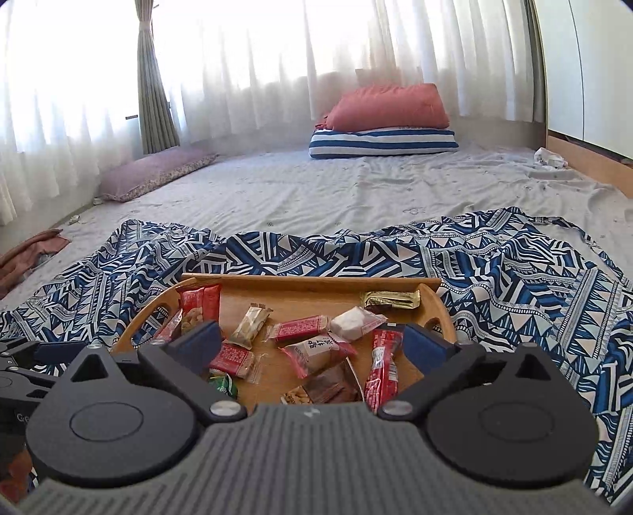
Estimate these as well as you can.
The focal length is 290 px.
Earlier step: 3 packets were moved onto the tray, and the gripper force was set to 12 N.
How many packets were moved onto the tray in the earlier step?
3 packets
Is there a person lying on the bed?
No, there is nobody on the bed.
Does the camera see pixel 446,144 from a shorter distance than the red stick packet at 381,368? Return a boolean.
False
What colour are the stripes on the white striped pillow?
Blue
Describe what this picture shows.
A gripper's dark jaws are in front of a wooden tray of wrapped snacks, which sits on a patterned cloth on a bed with pillows by curtained windows.
